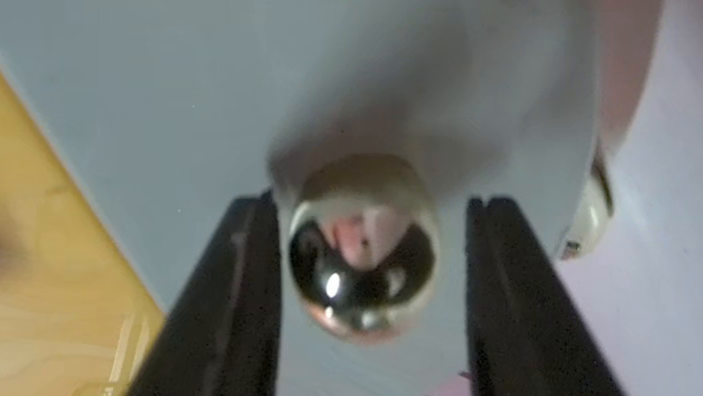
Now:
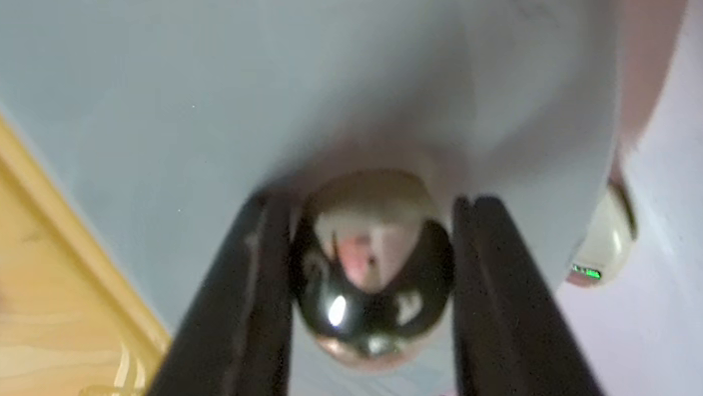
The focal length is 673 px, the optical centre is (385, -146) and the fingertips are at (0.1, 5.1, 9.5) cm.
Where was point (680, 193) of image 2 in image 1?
[655, 171]
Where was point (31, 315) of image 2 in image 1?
[50, 266]
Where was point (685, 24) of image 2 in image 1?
[664, 17]
